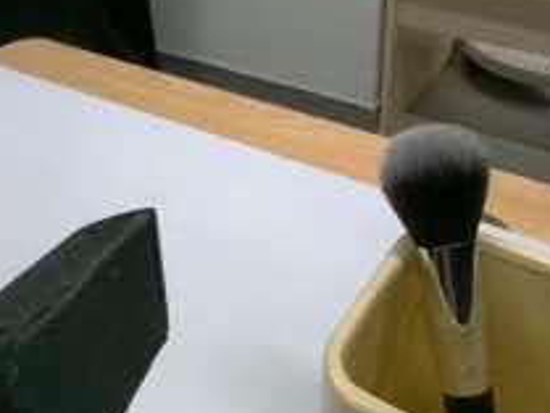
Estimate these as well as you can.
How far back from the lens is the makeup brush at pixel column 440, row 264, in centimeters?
approximately 17.4 cm
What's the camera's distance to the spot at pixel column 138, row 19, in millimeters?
approximately 1674 mm
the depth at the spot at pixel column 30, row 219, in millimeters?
approximately 385 mm
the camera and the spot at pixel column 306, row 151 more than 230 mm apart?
yes
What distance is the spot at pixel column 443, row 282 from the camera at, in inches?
approximately 6.9 in
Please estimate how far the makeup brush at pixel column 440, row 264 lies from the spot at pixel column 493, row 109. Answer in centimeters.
approximately 163.6 cm
